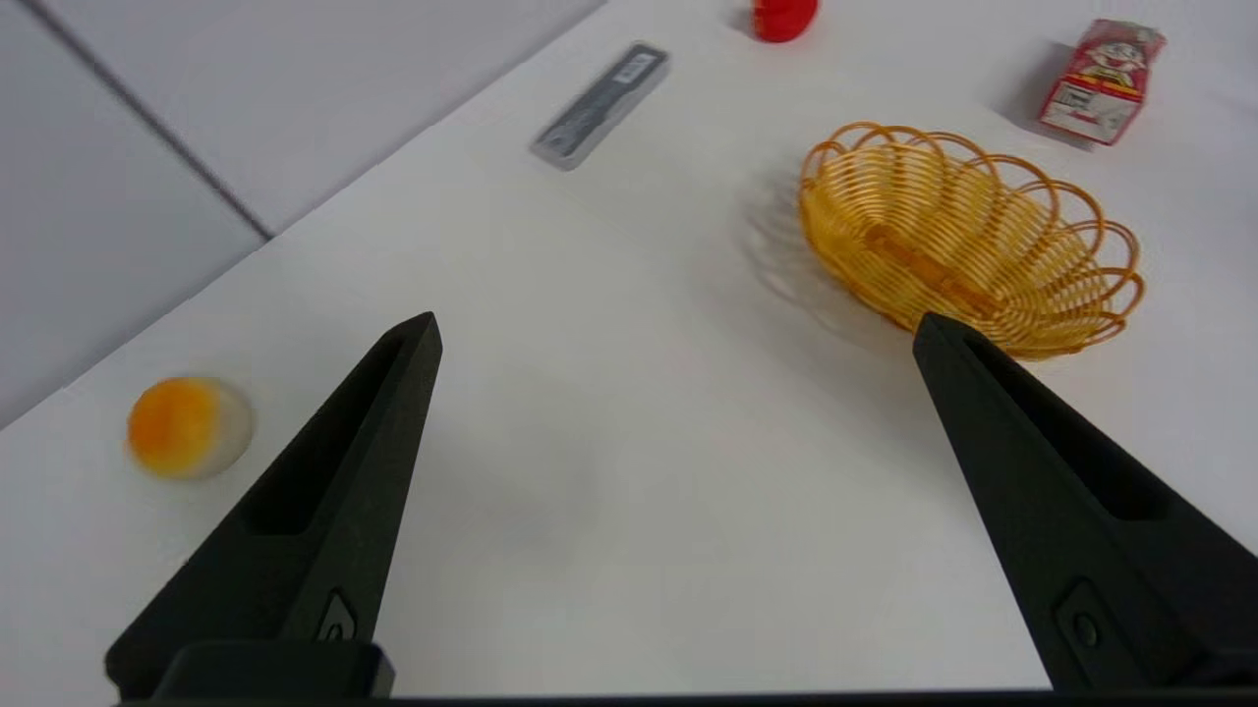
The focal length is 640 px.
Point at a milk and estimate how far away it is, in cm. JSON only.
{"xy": [1101, 78], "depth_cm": 37.8}
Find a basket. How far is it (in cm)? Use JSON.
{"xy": [968, 245], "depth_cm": 36.4}
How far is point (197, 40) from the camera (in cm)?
35.2
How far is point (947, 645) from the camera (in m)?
0.294
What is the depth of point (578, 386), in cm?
37.4
